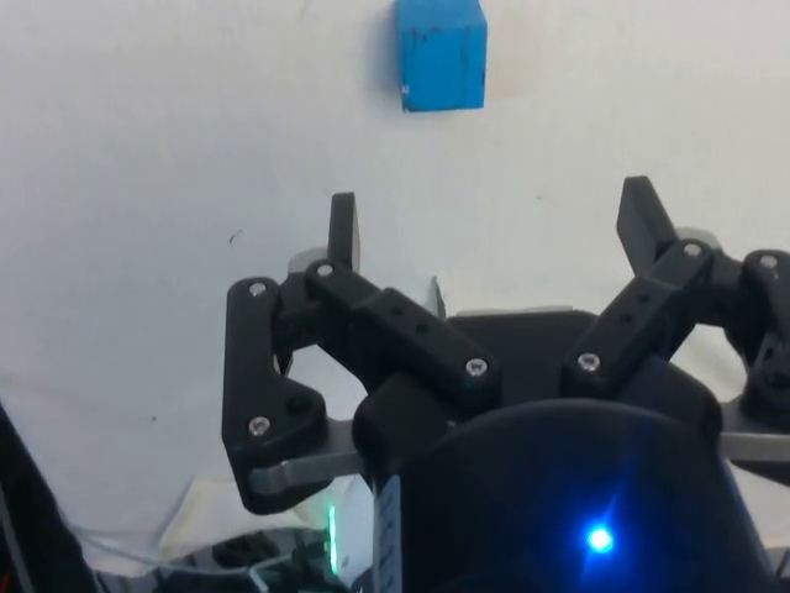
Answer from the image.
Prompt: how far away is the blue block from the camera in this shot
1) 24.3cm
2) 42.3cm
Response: 2

